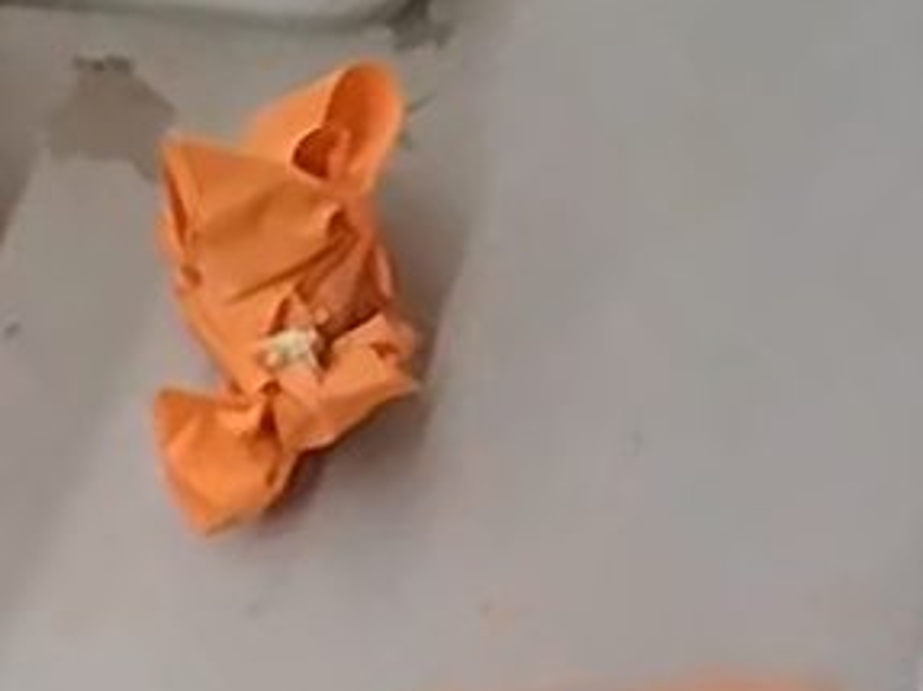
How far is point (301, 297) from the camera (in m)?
0.431
